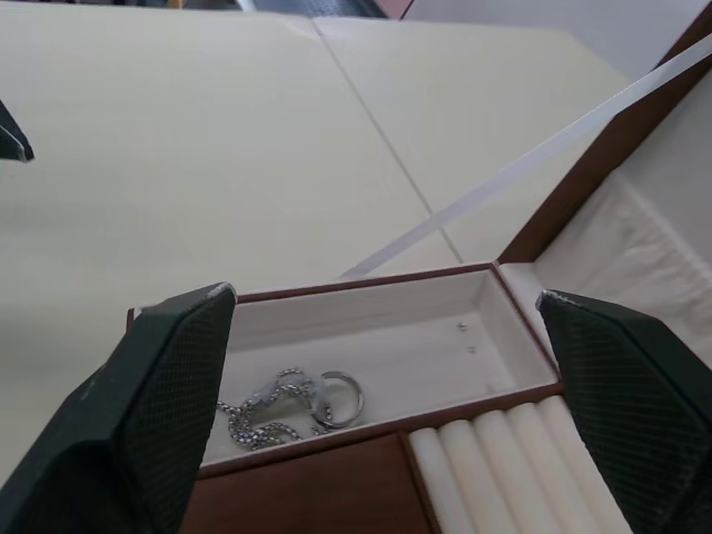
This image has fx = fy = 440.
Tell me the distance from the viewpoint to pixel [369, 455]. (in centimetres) 16.2
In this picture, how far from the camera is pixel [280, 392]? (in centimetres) 22.1
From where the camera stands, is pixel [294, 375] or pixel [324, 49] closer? pixel [294, 375]
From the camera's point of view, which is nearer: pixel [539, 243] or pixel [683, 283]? pixel [683, 283]
